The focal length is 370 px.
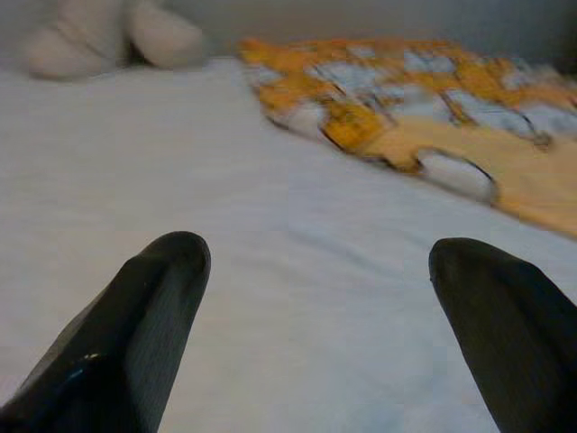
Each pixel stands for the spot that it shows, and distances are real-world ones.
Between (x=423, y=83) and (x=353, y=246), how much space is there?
25.09 inches

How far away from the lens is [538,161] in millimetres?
516

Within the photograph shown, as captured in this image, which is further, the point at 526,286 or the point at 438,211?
the point at 438,211

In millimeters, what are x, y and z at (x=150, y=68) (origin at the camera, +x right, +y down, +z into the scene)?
(-381, -403, 975)

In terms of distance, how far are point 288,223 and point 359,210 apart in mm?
90

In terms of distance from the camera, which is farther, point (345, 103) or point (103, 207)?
point (345, 103)

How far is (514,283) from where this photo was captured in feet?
0.233

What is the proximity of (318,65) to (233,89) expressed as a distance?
0.943ft

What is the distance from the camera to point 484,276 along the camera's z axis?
0.258 ft

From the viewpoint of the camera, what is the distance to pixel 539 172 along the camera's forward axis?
49.0 cm

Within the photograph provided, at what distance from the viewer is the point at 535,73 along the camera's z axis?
922 mm

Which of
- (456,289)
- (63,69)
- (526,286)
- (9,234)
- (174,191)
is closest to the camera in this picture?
(526,286)

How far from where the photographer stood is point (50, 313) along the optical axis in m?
0.307

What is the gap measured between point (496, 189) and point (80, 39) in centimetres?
97.1

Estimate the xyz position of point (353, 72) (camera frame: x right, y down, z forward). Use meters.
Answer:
(0.161, -0.374, 0.937)

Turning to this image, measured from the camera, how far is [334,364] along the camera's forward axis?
0.908ft

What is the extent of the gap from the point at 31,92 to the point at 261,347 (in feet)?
2.815

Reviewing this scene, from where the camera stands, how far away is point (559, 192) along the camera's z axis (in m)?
0.456

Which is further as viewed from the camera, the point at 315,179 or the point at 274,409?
the point at 315,179

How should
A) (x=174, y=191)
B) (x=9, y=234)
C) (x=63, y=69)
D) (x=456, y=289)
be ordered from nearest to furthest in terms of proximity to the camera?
(x=456, y=289) < (x=9, y=234) < (x=174, y=191) < (x=63, y=69)

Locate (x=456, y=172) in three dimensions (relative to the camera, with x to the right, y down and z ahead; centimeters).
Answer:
(21.6, -5.8, 47.4)

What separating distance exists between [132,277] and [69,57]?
3.388ft

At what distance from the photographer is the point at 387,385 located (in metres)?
0.267
